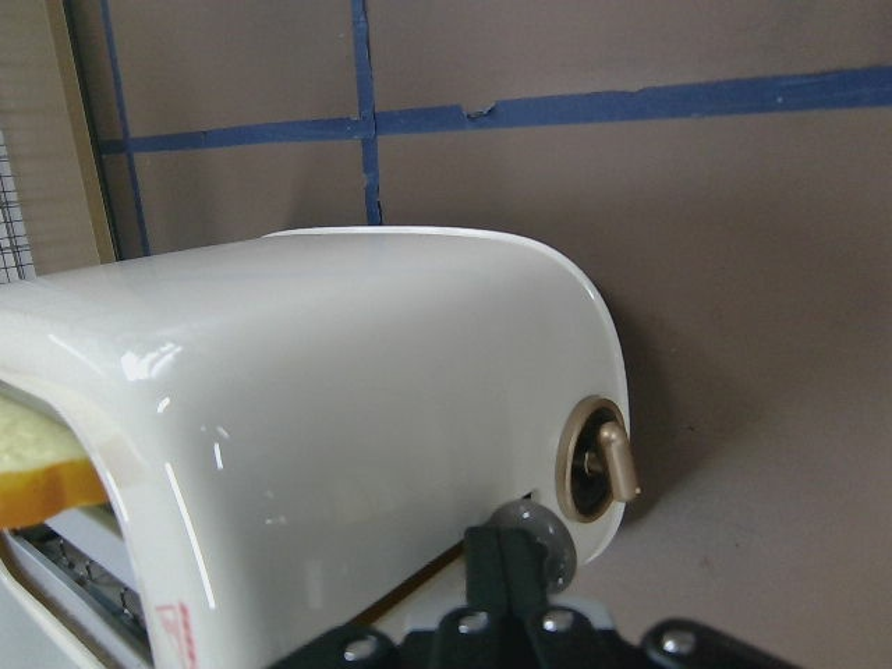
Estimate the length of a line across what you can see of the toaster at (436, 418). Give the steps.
Real span ≈ 15.5 cm
Edges: (103, 480), (625, 384)
Span in the image = √((625 - 103)² + (480 - 384)²) = 531 px
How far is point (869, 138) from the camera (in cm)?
17.1
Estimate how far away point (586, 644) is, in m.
0.106
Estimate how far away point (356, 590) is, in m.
0.137
